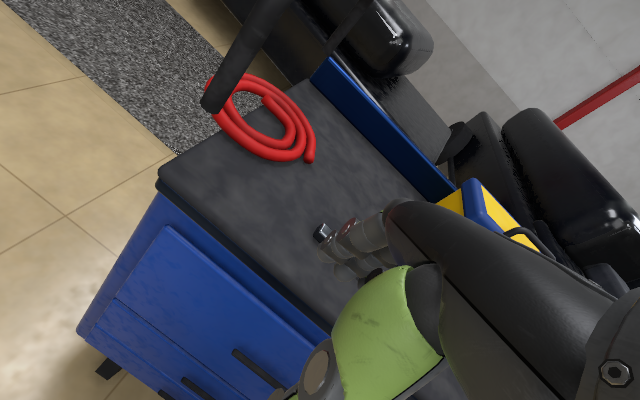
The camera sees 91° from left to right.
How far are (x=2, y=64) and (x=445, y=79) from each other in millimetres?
6133

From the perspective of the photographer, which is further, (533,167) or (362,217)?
(533,167)

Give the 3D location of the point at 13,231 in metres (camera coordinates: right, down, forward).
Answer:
(-1.117, 0.115, 1.148)

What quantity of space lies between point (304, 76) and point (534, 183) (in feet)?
7.212

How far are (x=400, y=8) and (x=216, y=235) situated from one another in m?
2.700

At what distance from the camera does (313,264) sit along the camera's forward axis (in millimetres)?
535

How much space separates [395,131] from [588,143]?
268.59 inches

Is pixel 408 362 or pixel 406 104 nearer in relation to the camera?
pixel 408 362

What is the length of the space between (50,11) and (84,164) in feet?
3.488

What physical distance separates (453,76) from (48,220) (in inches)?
248.76

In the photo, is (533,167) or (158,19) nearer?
(158,19)

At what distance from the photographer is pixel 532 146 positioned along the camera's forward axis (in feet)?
10.474

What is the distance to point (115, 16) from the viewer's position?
210.1cm

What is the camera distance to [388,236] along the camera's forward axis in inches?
4.73

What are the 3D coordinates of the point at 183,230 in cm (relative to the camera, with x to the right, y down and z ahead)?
(-22.4, 5.0, 51.7)

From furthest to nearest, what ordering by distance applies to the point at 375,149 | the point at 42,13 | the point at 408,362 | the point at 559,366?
1. the point at 42,13
2. the point at 375,149
3. the point at 408,362
4. the point at 559,366

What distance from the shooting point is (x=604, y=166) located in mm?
5902

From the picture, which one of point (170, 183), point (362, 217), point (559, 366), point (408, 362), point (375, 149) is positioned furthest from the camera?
point (375, 149)

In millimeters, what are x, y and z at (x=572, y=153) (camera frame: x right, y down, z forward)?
(2205, -406, 2750)

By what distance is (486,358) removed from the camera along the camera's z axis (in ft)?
0.200

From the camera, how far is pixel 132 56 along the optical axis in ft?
6.566

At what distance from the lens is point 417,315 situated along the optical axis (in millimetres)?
82

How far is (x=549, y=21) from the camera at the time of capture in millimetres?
5080
